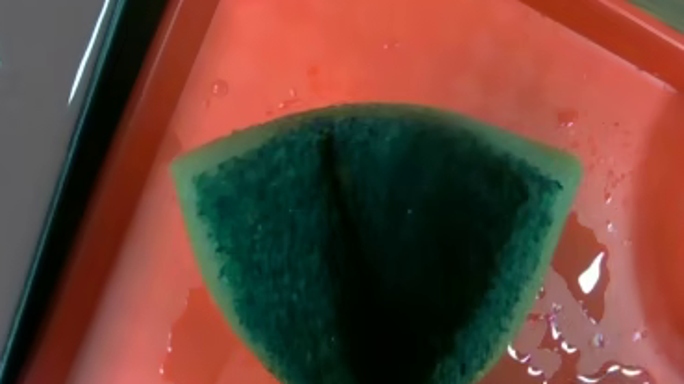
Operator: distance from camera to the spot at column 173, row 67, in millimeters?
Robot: Looks like 195 millimeters.
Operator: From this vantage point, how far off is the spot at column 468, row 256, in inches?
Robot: Around 3.0 inches.
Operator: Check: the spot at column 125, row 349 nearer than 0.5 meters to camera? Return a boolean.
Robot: true
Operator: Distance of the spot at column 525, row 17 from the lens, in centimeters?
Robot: I'd estimate 22.2 centimeters.
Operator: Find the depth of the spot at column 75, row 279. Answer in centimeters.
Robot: I'd estimate 20.3 centimeters.
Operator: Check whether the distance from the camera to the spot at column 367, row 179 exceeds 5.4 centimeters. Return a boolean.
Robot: true
